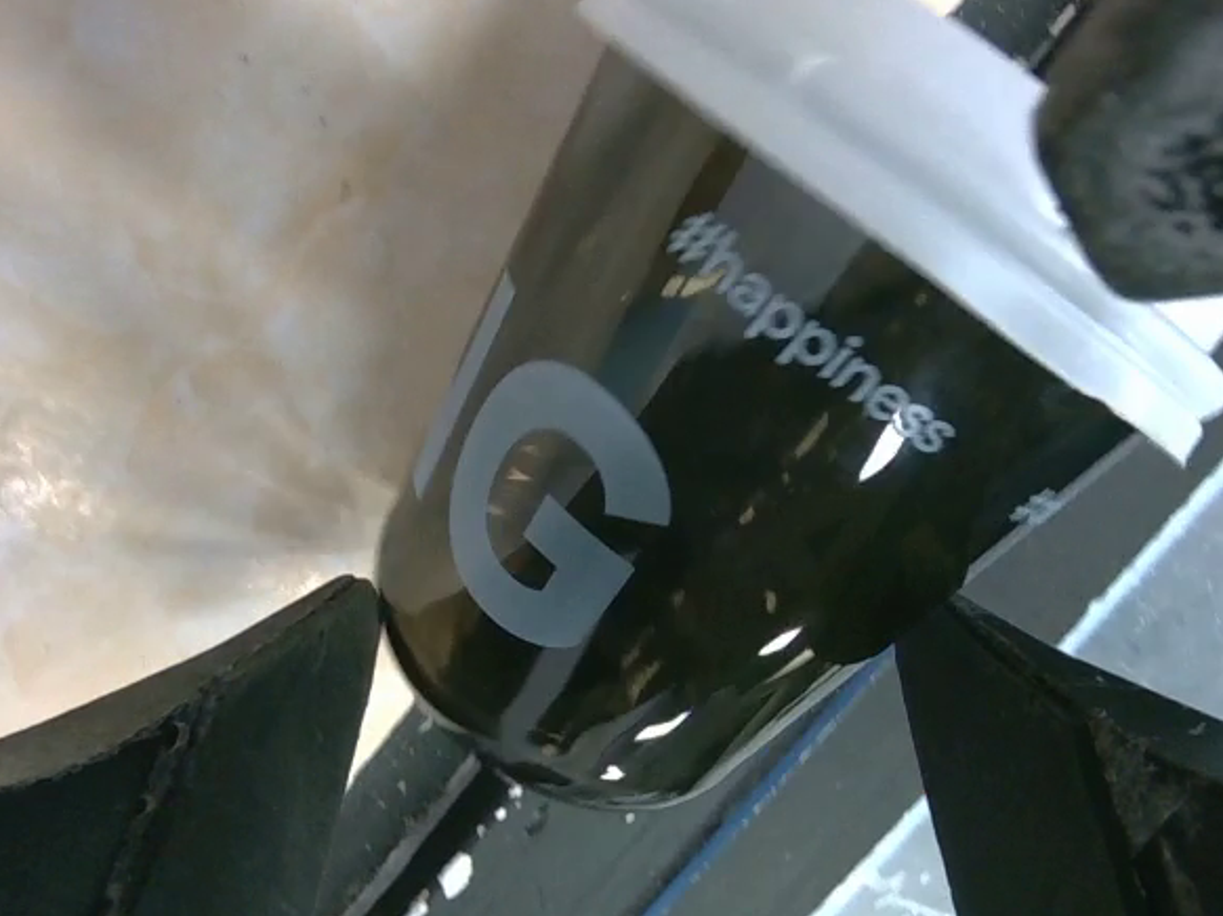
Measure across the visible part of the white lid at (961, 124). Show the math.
Actual span ≈ 1.8 cm
Opposite edges: (878, 238), (1010, 59)
Apparent span = √((1010 − 878)² + (238 − 59)²) = 222 px
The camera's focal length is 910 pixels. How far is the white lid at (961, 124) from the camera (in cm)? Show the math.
Distance = focal length × actual span / apparent span = 910 × 1.8 / 222 = 7.4 cm
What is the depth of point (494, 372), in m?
0.108
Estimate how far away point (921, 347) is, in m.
0.082
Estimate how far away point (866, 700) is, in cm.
22.7
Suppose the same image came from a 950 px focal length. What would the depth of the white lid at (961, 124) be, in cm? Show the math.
Distance = focal length × actual span / apparent span = 950 × 1.8 / 222 = 7.7 cm
